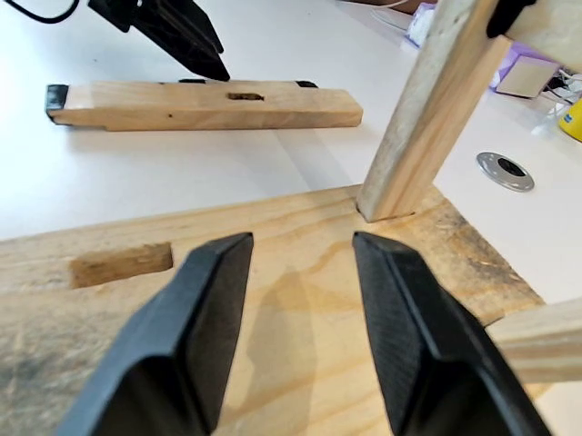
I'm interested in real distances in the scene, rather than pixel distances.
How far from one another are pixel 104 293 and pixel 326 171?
0.17 meters

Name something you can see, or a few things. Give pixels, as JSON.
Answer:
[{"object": "standing legs", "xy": [436, 109]}]

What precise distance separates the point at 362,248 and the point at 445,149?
102mm

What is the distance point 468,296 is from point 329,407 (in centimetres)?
9.2

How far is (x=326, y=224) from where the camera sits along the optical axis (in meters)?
0.16

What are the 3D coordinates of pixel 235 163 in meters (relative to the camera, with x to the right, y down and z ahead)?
(-0.045, -0.052, 0.211)

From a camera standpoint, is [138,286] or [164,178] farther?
[164,178]

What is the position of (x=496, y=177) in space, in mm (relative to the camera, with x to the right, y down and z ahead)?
(206, -55, 282)

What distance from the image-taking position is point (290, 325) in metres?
0.12

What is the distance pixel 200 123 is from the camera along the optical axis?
0.734 feet

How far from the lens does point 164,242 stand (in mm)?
132

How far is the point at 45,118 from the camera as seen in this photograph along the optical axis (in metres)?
0.20

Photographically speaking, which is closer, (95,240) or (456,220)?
(95,240)

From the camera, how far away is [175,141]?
0.702ft

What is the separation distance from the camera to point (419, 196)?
0.17m

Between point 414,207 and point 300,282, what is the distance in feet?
0.31

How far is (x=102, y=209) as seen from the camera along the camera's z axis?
0.16 metres

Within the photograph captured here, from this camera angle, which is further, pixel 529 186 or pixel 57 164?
pixel 529 186
